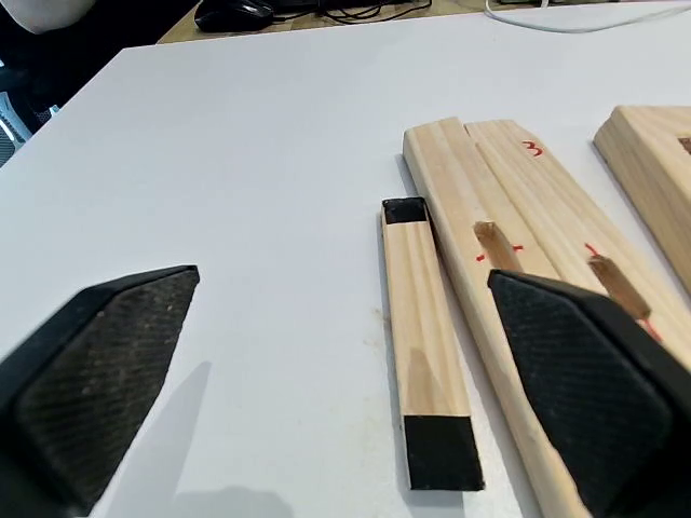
gripper aperture needed for the short crossbar located at column 427, row 344? No need to be exact.
Answer:
3 centimeters.
If you measured the short crossbar located at column 427, row 344 with a tape, what would you get along its longest side? No need to be exact.
Answer:
14 centimeters.
